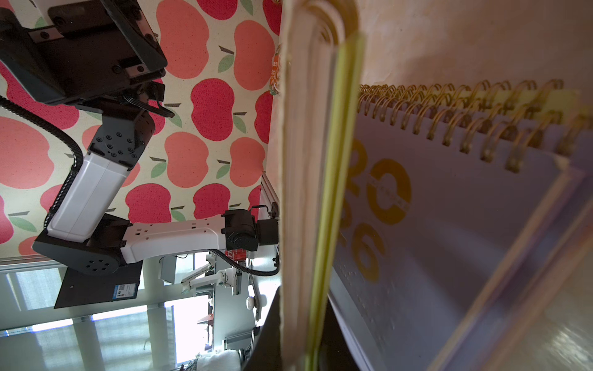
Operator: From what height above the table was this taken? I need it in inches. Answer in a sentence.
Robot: It's 6.8 inches up.
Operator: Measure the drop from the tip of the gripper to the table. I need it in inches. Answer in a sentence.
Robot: The tips are 5.3 inches up.
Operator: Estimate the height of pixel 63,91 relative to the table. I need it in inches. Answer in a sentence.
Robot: It's 13.0 inches up.
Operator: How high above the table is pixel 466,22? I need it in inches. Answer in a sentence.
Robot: It's 0.0 inches up.
